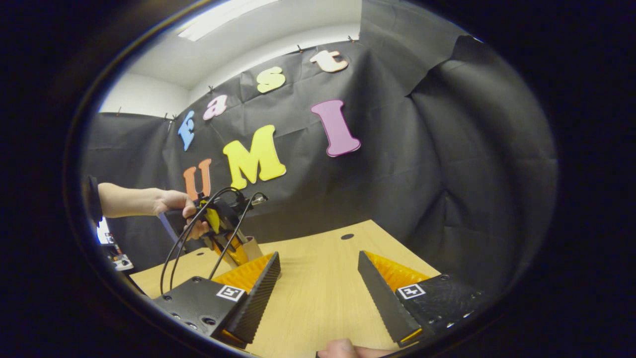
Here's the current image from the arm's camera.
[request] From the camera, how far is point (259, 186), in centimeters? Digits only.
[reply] 78
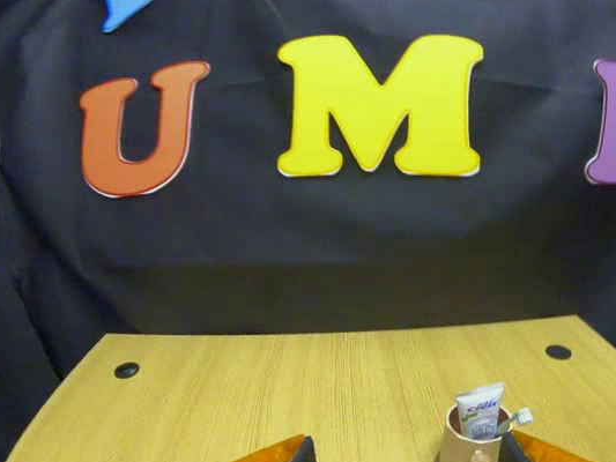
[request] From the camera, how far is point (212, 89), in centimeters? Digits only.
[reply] 42
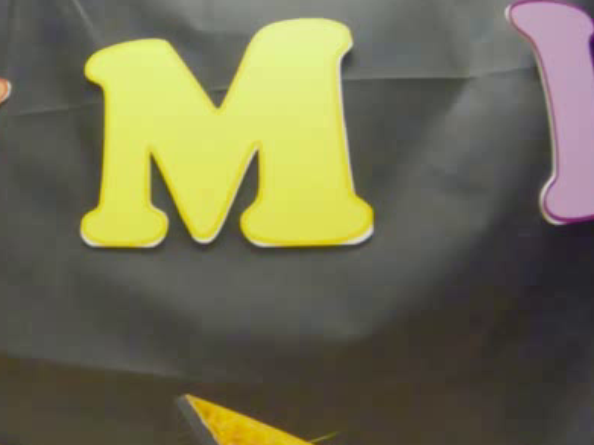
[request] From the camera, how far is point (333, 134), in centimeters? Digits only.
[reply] 59
